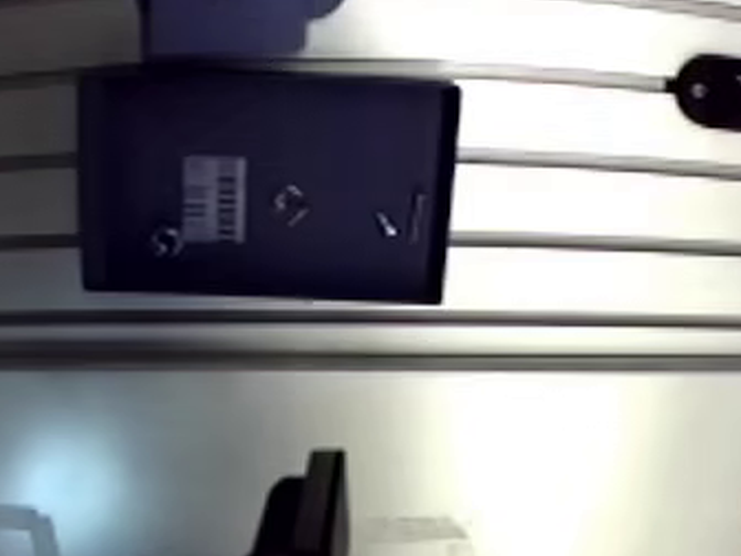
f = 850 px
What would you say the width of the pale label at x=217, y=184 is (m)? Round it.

0.04 m.

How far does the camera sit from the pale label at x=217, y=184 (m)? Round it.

0.47 m.

